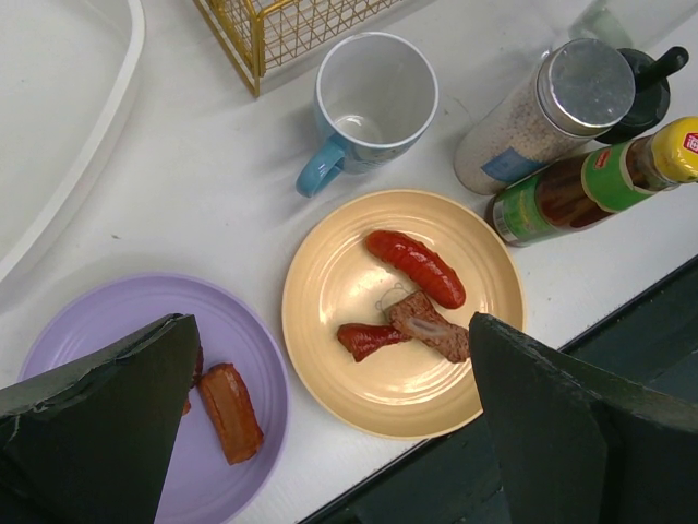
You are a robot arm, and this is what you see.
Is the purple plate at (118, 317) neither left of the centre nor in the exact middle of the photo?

no

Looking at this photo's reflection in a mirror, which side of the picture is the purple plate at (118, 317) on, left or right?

right

